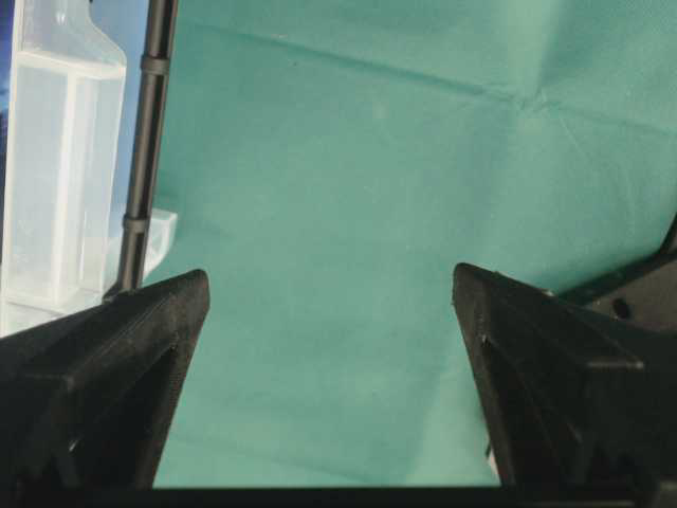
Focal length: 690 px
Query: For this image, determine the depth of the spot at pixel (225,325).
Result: 15 inches
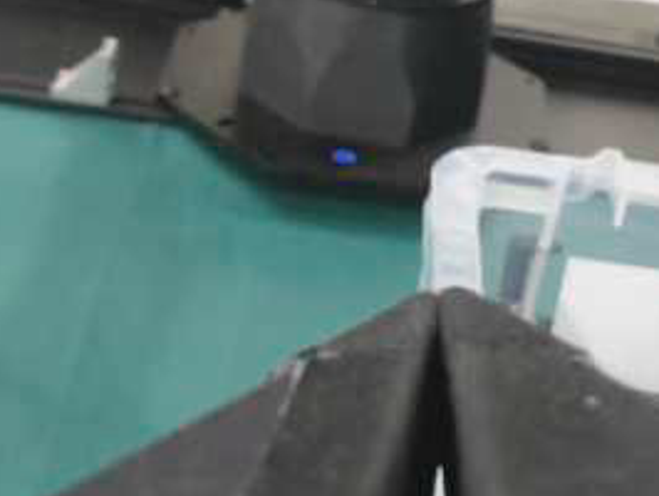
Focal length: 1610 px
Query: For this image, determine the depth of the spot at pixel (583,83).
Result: 33 inches
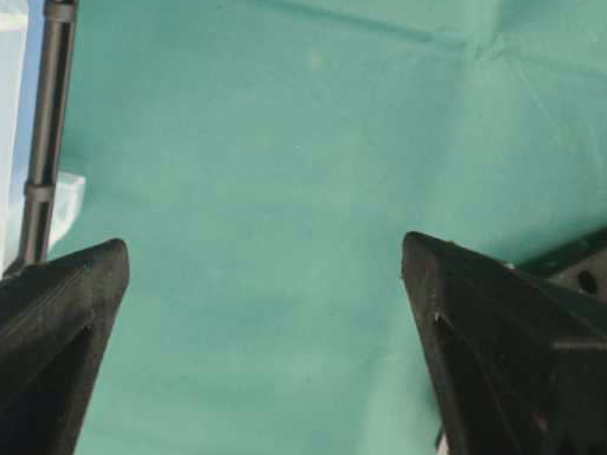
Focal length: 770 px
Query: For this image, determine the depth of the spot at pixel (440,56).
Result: 13 inches
